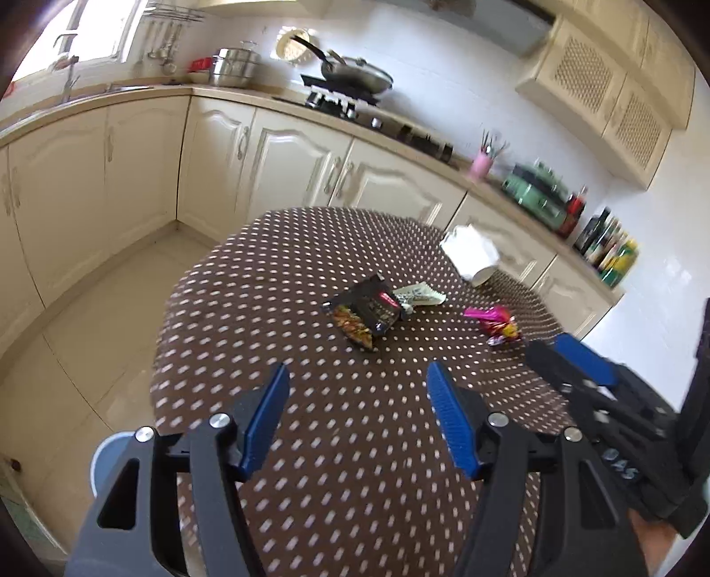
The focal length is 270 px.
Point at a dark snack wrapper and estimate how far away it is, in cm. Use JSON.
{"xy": [363, 311], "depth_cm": 23.0}
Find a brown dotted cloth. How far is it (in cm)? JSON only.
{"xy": [358, 488], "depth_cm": 13.0}
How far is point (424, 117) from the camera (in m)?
1.117
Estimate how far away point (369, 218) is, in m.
0.416
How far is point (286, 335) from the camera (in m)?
0.197
